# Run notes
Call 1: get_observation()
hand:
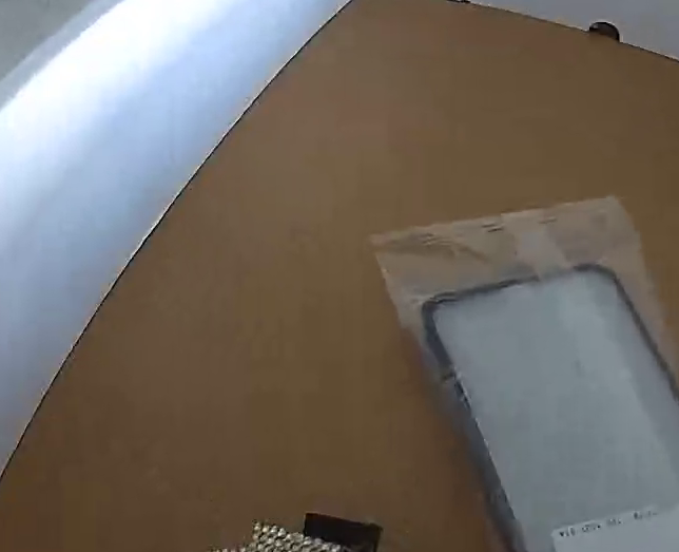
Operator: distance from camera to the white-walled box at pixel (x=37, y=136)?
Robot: about 186 mm
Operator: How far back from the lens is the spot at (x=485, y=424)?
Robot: about 185 mm
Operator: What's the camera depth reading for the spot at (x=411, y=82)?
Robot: about 309 mm
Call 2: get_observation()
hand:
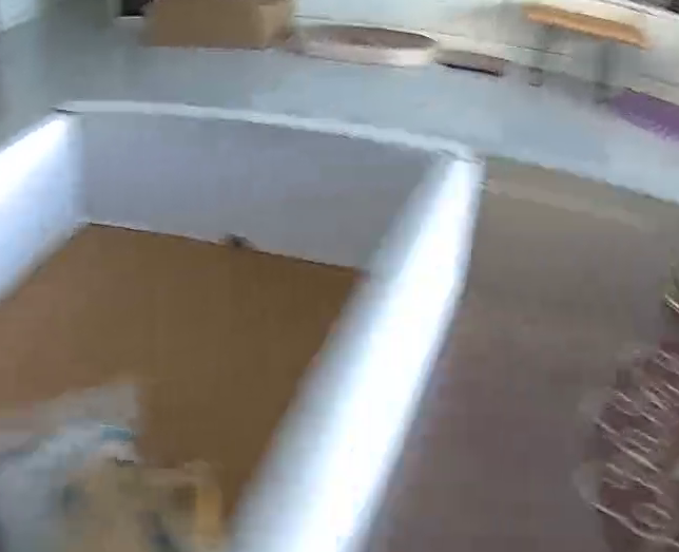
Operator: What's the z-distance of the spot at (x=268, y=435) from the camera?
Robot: about 315 mm
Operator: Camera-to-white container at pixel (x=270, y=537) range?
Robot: about 161 mm
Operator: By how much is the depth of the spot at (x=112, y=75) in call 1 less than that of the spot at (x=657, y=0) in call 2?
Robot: 2309 mm
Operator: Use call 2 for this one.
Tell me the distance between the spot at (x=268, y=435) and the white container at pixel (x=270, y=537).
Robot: about 155 mm
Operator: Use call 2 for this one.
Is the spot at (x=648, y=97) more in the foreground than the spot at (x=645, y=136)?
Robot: no
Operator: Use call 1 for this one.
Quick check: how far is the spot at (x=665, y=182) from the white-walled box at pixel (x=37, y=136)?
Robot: about 247 mm
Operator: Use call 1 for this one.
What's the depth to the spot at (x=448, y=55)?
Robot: about 324 mm
